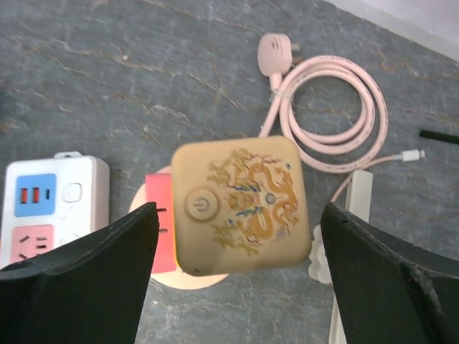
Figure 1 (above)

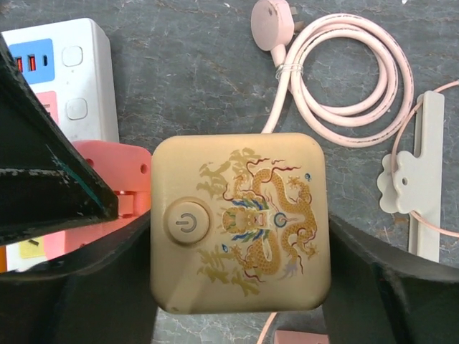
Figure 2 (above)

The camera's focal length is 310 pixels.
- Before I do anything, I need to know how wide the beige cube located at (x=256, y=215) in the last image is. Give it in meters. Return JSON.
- {"result_m": 0.054}
